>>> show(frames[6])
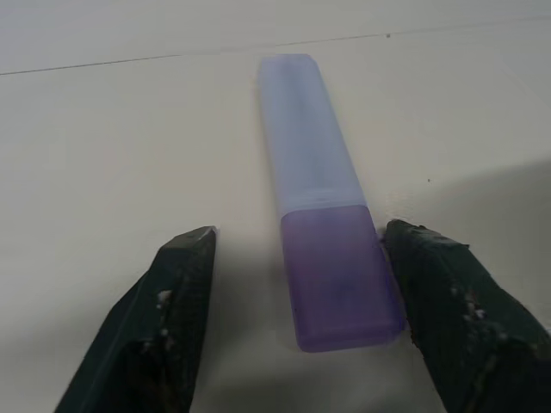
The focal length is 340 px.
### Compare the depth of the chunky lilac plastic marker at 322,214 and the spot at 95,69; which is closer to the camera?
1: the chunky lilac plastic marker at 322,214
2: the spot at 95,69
1

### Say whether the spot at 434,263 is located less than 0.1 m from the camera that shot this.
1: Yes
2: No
1

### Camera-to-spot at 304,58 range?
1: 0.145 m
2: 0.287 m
1

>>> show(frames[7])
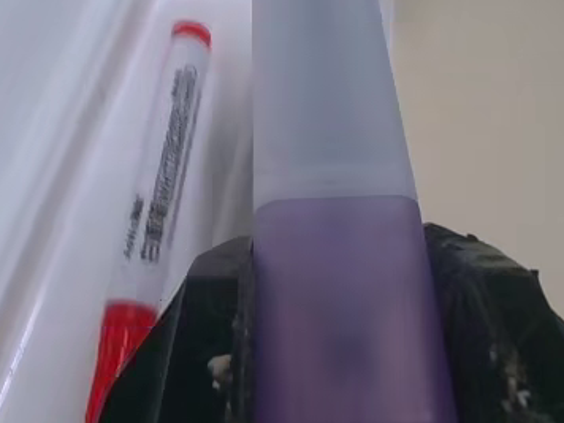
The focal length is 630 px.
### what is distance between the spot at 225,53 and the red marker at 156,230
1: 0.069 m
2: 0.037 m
1

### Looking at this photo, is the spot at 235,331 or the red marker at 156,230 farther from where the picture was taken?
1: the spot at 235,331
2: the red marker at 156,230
2

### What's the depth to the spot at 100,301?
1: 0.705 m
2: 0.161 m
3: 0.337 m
2

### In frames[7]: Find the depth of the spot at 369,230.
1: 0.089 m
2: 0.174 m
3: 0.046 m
1

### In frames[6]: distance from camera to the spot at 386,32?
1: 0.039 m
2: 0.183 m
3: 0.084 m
2

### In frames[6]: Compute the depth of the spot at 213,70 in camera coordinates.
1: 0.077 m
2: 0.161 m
2

